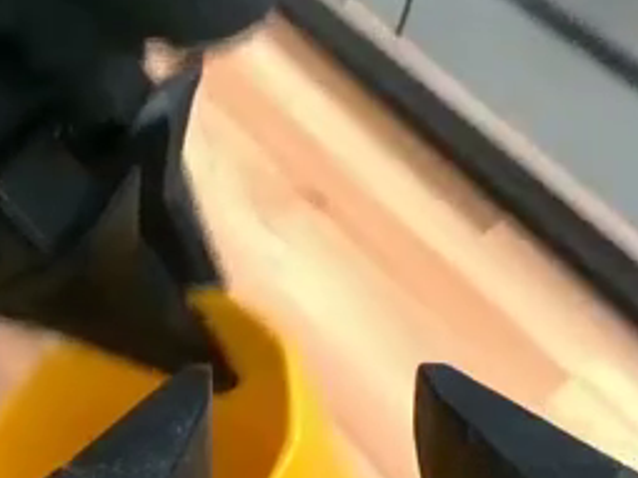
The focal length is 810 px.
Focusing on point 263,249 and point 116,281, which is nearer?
point 116,281

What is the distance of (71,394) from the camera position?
211 millimetres

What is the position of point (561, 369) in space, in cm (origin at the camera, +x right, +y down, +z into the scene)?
(10.4, 5.7, 36.0)

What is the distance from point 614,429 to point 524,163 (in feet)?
0.436

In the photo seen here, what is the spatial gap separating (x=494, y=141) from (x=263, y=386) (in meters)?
0.248

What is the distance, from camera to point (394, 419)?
34.2cm

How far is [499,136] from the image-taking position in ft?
1.375

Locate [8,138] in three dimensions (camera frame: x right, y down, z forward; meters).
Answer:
(-0.059, -0.019, 0.149)

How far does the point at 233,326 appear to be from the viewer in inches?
7.89

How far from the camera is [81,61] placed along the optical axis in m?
0.154

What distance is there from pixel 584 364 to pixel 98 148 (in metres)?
0.256

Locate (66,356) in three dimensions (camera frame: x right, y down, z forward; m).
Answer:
(-0.068, 0.031, 0.210)

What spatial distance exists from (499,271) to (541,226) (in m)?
0.030

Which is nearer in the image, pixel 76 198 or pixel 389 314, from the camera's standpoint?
pixel 76 198

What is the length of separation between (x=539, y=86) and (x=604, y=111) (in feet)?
0.435

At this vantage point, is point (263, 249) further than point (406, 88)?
No

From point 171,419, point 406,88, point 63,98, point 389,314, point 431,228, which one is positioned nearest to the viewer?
point 171,419

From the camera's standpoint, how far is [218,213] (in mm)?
402

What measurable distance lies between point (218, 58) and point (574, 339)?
246 mm

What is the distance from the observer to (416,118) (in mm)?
430

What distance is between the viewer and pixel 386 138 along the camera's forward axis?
0.434 m

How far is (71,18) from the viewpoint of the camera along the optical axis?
148 mm

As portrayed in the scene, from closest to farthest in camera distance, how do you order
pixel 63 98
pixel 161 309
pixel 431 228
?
pixel 63 98, pixel 161 309, pixel 431 228
